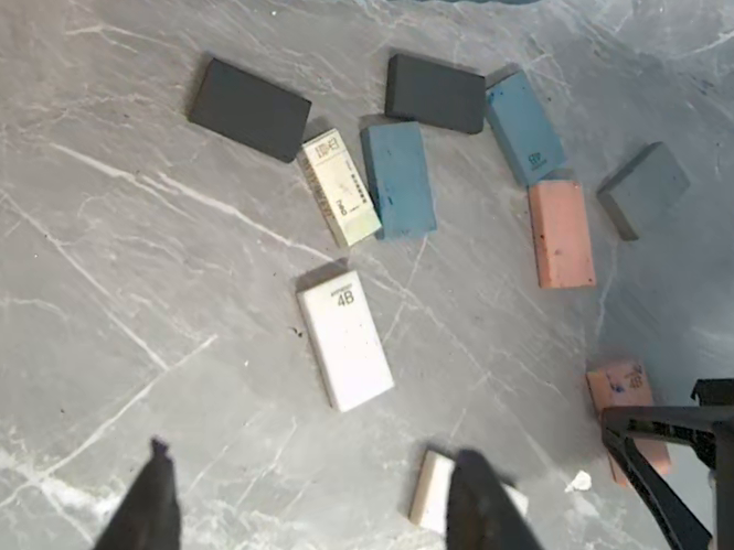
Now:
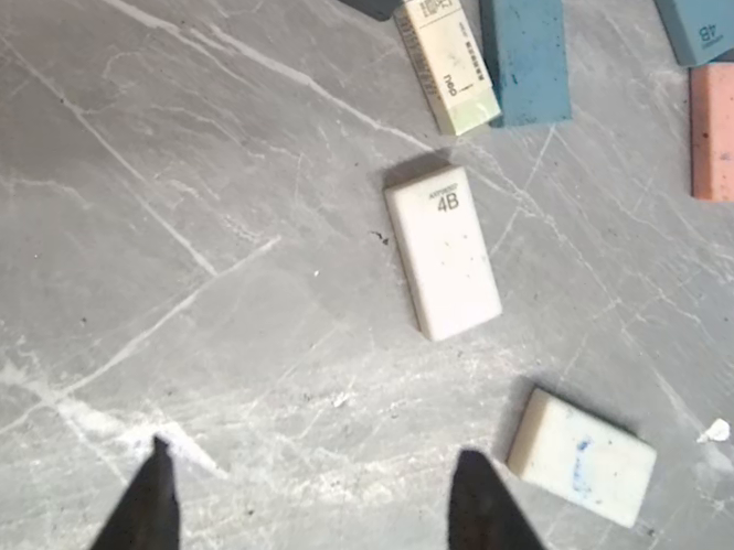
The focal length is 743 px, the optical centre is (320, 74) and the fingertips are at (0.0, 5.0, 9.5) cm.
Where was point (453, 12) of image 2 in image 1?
[340, 153]
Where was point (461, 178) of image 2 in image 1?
[354, 279]
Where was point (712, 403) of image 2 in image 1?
[574, 458]
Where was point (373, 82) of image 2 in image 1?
[284, 209]
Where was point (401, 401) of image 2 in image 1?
[319, 467]
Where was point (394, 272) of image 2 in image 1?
[308, 360]
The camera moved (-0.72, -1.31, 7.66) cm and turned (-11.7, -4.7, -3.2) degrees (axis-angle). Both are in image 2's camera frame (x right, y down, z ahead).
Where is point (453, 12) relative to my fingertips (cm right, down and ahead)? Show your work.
In image 1: (340, 153)
Lens distortion: small
With the camera's turn undone = (340, 153) rotated by (11.7, 4.7, 3.2) degrees = (401, 3)
Shift in x = 401 - 453 = -52 px
Pixels from centre = 401 - 320 = 81 px
Depth = (focal length * move right - pixels from centre * move ahead) / shift = (743 * (-0.72) - 81 * 7.66) / (-52) = (-534.96 - 620.46) / (-52) = -1155.42 / (-52) = 22.2 cm
Right of the camera ≈ 4.0 cm
Down from the camera ≈ -1.7 cm
From the fingertips = (right, down, depth) - fingertips = (4.0, -1.7, 22.2) - (0.0, 5.0, 9.5) = (4.0, -6.7, 12.7) cm
If I closed now, would that point be between the fingertips? no
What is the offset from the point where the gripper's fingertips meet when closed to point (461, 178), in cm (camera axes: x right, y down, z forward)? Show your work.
In image 1: (354, 279)
Lens distortion: small
With the camera's turn undone = (354, 279) rotated by (11.7, 4.7, 3.2) degrees = (406, 126)
Shift in x = 406 - 461 = -55 px
Pixels from centre = 406 - 320 = 86 px
Depth = (focal length * move right - pixels from centre * move ahead) / shift = (743 * (-0.72) - 86 * 7.66) / (-55) = (-534.96 - 658.76) / (-55) = -1193.72 / (-55) = 21.7 cm
Right of the camera ≈ 4.1 cm
Down from the camera ≈ 2.8 cm
From the fingertips = (right, down, depth) - fingertips = (4.1, 2.8, 21.7) - (0.0, 5.0, 9.5) = (4.1, -2.2, 12.2) cm
If I closed now, would that point be between the fingertips? no
